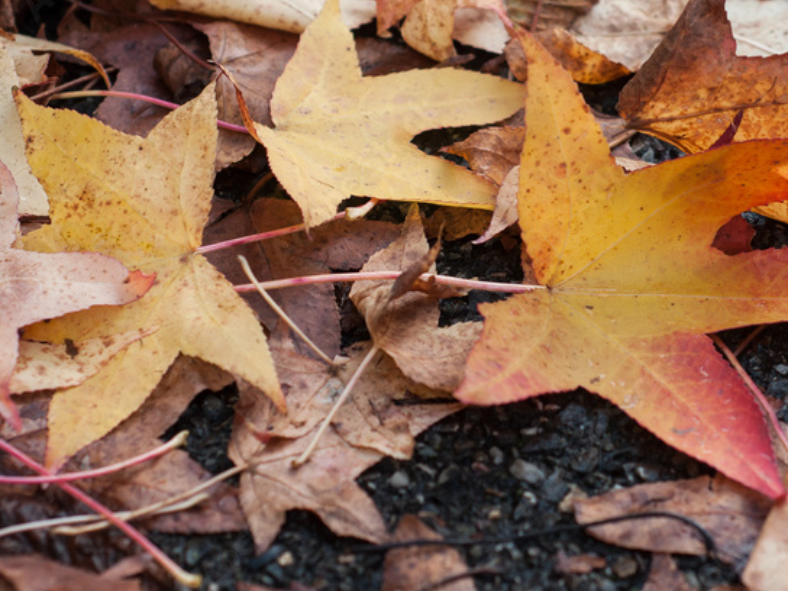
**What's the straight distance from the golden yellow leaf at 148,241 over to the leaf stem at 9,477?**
5.9 cm

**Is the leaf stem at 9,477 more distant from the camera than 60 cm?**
no

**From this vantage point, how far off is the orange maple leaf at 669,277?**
29.6 cm

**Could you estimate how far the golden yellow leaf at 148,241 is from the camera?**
30.0 cm

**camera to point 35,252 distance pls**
29.4 cm

